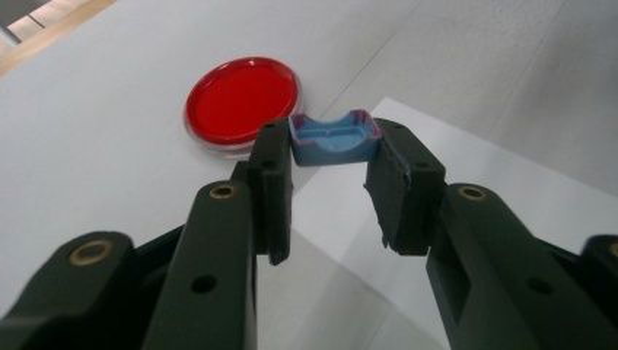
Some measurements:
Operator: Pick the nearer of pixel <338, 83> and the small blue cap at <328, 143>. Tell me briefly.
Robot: The small blue cap at <328, 143> is closest.
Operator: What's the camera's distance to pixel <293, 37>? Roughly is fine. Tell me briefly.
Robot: Approximately 10 inches.
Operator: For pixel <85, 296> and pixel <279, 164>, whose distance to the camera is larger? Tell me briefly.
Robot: That's pixel <279, 164>.
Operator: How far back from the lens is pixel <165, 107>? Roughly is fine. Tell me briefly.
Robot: Looks like 9 inches.
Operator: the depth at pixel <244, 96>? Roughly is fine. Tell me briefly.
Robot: 8 inches.
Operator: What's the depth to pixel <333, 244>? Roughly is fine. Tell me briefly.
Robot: Pixel <333, 244> sits about 6 inches away.
